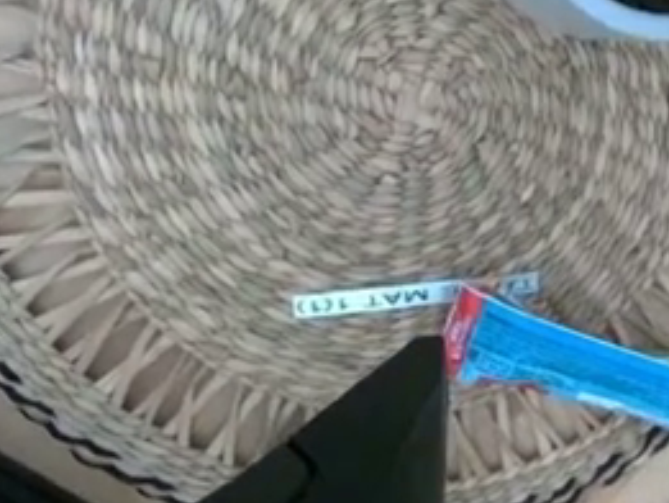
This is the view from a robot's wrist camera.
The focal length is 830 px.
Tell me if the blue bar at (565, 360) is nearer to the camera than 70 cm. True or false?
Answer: true
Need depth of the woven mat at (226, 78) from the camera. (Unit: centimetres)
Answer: Roughly 30.3 cm.
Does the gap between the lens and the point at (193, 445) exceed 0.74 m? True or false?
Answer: false
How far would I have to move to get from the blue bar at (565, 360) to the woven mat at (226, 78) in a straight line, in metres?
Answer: Approximately 0.160 m.
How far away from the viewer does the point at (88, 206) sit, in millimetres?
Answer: Its depth is about 315 mm.
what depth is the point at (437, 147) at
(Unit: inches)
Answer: I'd say 12.2 in.
